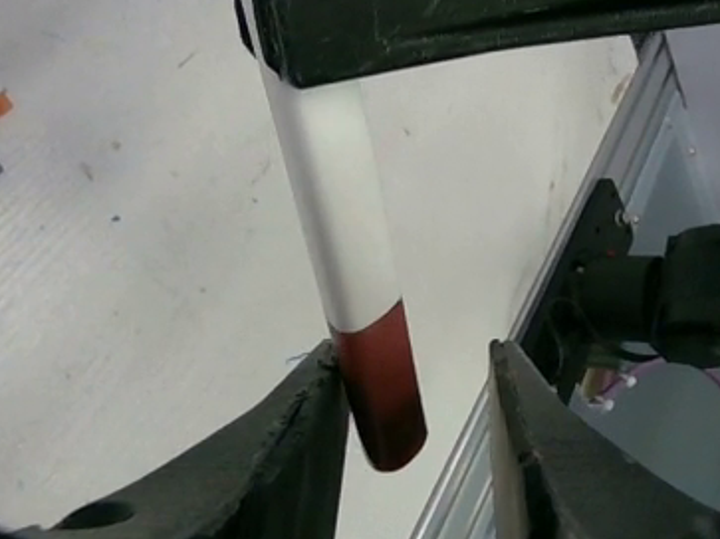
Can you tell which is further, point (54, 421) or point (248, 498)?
point (54, 421)

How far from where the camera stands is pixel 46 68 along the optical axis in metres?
0.28

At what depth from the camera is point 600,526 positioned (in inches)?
2.55

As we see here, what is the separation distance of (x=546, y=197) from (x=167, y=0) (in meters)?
0.32

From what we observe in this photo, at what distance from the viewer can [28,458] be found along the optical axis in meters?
0.28

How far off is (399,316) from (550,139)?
1.503 ft

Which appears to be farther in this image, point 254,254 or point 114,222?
point 254,254

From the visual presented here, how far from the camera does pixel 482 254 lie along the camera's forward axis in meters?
0.48

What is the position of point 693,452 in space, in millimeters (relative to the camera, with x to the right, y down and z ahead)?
(343, 190, 769)

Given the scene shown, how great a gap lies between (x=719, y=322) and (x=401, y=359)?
0.42 meters

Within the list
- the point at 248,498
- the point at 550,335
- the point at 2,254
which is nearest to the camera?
the point at 248,498

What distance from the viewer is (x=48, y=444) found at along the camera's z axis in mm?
288

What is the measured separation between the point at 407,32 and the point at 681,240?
0.46 meters

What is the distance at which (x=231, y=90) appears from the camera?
13.27 inches

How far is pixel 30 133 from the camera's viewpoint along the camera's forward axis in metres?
0.28

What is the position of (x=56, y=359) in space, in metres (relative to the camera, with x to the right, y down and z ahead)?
(-0.104, 0.031, 0.288)

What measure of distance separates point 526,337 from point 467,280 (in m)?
0.08

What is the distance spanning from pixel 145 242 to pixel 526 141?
0.967 ft

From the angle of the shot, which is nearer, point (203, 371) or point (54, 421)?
point (54, 421)

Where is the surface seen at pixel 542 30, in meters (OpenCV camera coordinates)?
(0.023, -0.030, 0.095)

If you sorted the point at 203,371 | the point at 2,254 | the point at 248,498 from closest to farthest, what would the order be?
the point at 248,498
the point at 2,254
the point at 203,371

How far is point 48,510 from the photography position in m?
0.29

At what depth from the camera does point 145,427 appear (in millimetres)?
315
